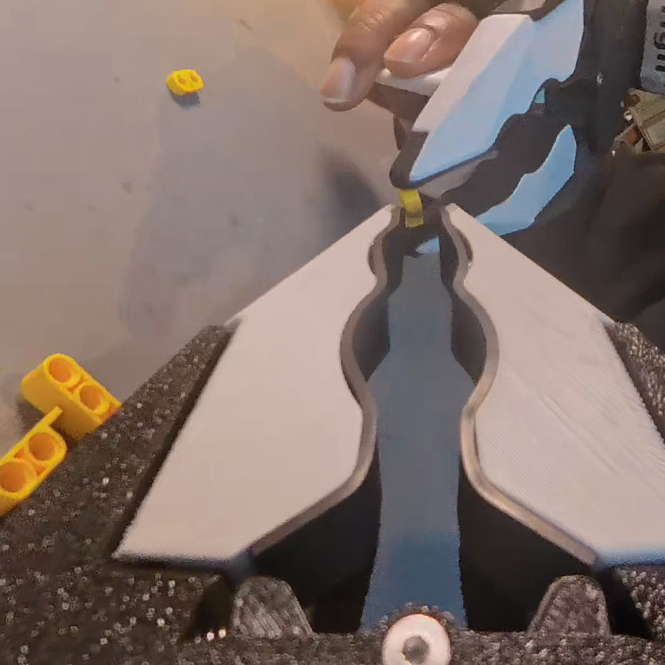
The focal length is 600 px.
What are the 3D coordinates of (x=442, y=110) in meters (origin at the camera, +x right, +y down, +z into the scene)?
(0.029, -0.058, 0.145)

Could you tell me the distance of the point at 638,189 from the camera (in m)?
0.391

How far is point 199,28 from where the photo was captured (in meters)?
0.244

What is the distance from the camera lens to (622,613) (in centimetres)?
6.0

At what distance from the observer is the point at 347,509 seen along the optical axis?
7.3 centimetres

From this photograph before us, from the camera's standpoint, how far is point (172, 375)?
9.3cm

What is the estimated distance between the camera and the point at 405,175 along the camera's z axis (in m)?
0.141

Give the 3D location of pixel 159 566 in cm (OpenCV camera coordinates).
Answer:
(-1.7, 2.4, 7.0)

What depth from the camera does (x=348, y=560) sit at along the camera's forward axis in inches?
3.04

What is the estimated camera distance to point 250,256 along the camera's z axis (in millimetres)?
214

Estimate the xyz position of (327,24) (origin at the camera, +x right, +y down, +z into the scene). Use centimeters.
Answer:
(0.0, -19.6, 36.6)

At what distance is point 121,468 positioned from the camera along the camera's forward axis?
3.17 inches
